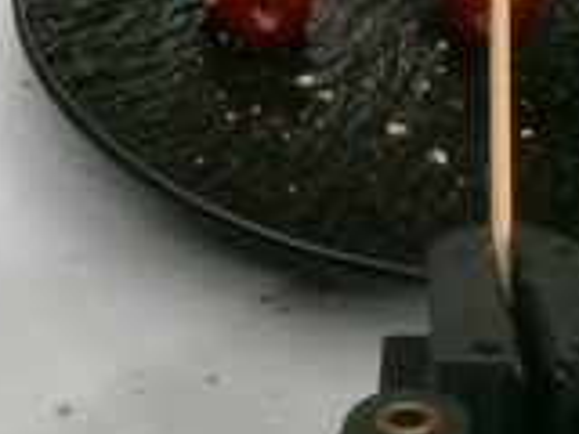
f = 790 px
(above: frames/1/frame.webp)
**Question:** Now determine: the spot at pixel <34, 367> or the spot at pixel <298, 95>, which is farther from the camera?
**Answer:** The spot at pixel <298, 95>.

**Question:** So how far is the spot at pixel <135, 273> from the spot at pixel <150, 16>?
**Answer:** ~7.3cm.

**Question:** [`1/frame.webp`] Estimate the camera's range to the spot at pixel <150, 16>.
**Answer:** ~21.0cm.

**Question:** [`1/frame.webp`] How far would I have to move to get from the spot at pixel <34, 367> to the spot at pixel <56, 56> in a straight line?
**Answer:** ~6.9cm.

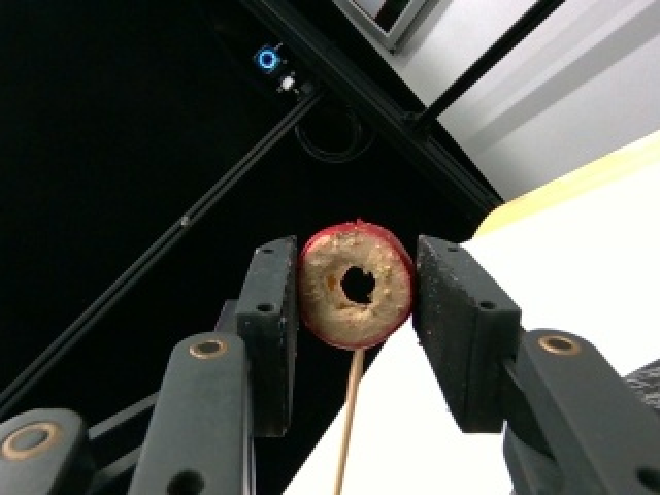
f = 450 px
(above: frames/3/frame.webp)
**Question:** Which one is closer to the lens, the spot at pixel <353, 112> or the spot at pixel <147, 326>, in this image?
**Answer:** The spot at pixel <147, 326>.

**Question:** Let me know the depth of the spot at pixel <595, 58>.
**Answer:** ~119.0cm.

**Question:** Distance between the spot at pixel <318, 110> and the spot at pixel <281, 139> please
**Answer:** ~16.4cm.

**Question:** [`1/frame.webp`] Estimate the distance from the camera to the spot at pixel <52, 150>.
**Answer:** ~19.6cm.

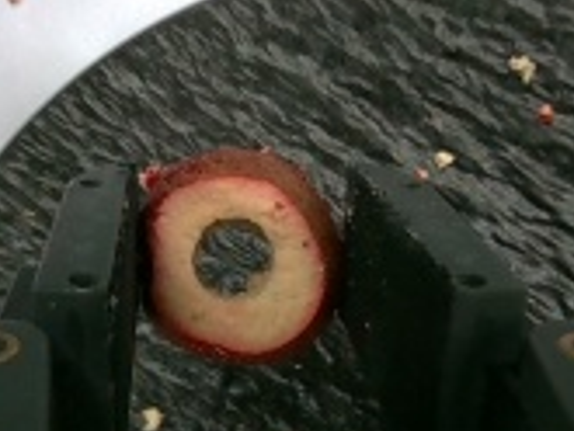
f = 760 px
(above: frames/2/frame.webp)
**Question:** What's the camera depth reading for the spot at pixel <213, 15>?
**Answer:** ~16.6cm.

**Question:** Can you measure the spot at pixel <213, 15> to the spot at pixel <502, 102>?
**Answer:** ~6.3cm.

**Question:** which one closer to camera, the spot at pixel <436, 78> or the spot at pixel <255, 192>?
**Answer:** The spot at pixel <255, 192>.

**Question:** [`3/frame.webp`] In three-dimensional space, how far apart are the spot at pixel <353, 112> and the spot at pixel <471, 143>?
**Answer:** ~47.1cm.

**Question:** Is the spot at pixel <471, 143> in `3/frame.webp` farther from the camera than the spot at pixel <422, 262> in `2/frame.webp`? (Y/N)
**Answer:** Y.

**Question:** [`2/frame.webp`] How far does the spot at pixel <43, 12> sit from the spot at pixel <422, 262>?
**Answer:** ~15.7cm.

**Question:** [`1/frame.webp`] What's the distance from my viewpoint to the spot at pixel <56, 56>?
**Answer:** ~18.4cm.

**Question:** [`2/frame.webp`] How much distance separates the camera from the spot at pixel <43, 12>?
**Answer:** ~19.9cm.

